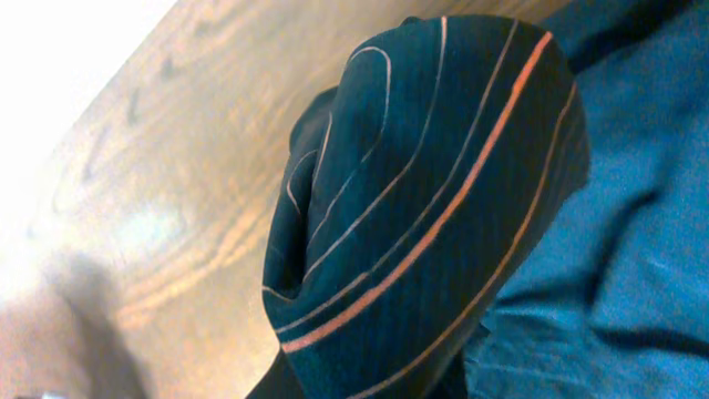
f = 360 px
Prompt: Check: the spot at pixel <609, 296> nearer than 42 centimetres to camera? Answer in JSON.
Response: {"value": true}

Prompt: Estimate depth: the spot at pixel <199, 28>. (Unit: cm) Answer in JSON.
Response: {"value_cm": 45.4}

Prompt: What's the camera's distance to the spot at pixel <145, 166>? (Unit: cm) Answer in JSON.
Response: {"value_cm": 49.7}

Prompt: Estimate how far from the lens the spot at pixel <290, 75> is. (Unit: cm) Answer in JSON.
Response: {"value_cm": 39.4}

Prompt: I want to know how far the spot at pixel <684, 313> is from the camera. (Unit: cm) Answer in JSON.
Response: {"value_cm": 19.8}

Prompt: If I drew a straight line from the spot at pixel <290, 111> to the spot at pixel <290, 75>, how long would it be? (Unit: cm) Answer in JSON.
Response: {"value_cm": 3.9}

